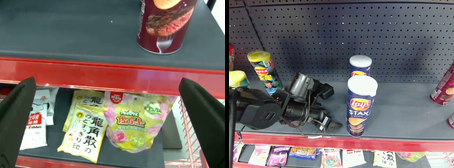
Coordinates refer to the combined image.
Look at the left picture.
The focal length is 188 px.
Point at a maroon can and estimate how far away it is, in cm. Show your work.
Pixel: (167, 16)
Opposite edges: (141, 16), (188, 21)
Apparent size = √((188 - 141)² + (21 - 16)²) = 47 px
True size ≈ 5.9 cm
Distance from the camera = focal length · true size / apparent size = 188 · 5.9 / 47 = 23.6 cm
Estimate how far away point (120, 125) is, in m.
0.537
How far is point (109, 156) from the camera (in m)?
0.587
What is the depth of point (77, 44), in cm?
28.9
